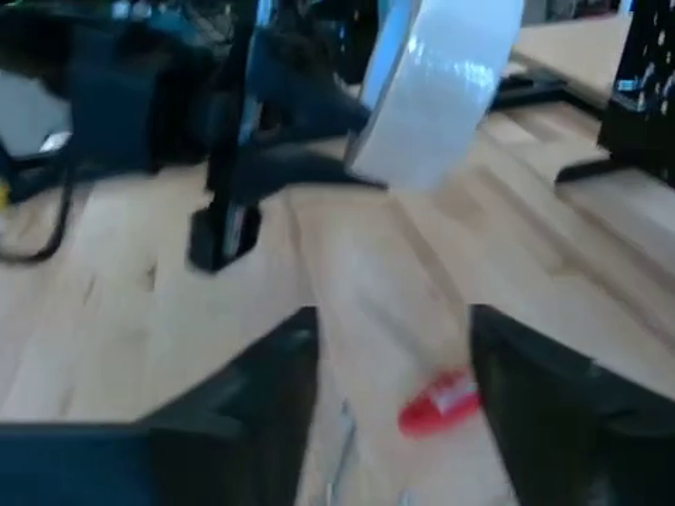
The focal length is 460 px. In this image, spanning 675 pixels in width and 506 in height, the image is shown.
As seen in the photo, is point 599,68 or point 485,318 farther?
point 599,68

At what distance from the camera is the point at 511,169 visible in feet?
1.615

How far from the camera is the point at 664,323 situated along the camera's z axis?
0.305m

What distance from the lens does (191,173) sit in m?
0.551

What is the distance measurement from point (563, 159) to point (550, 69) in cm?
33.3

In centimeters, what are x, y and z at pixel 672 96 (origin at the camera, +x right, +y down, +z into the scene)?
(28.4, -13.3, 37.4)

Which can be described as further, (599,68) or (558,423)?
(599,68)

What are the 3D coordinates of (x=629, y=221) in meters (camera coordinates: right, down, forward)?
(0.263, -0.029, 0.400)

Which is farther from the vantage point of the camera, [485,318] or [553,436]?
[485,318]

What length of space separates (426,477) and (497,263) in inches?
7.52

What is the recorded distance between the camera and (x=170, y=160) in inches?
8.49

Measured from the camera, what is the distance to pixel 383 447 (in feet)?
0.841

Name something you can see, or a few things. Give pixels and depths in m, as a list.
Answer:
- small red-handled metal key (442, 401): 0.258 m

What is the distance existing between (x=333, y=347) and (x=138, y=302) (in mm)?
169

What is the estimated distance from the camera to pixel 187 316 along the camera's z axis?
0.356m

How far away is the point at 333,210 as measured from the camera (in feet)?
1.501

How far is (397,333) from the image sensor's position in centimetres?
32.3

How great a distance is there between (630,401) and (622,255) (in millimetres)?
361
